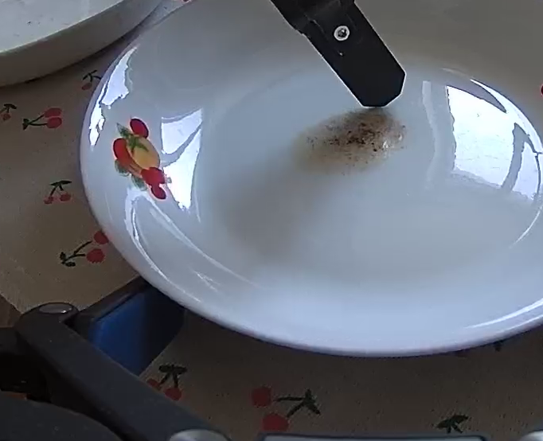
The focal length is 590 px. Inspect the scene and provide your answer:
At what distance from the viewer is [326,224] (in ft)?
0.571

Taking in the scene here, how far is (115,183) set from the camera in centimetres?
16.4

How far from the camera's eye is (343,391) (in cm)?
14.5

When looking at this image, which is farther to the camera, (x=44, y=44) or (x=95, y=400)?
(x=44, y=44)

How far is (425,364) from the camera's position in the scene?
147 millimetres

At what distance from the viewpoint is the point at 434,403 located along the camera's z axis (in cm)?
14.0

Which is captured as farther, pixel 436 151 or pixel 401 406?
pixel 436 151

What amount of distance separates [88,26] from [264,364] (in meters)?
0.155

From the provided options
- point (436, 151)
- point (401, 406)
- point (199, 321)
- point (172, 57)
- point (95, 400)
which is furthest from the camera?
point (172, 57)

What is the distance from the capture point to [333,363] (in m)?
0.150

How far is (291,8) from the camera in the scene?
0.476ft

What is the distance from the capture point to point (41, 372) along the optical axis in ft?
0.287

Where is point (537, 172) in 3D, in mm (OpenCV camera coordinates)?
(83, -14, 173)

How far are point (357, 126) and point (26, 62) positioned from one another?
0.453 ft

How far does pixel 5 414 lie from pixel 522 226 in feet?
0.446

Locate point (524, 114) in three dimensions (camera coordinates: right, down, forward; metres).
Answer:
(0.090, -0.037, 0.197)

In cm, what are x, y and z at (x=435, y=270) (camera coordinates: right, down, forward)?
(4.2, 1.3, 14.9)

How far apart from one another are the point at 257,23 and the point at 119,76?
63 millimetres

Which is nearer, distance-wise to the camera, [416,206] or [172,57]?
[416,206]

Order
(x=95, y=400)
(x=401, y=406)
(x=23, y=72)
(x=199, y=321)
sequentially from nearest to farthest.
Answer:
1. (x=95, y=400)
2. (x=401, y=406)
3. (x=199, y=321)
4. (x=23, y=72)

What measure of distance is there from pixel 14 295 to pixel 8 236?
0.083ft

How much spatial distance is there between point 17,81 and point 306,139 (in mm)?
137

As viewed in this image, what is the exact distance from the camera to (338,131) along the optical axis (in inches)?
7.92
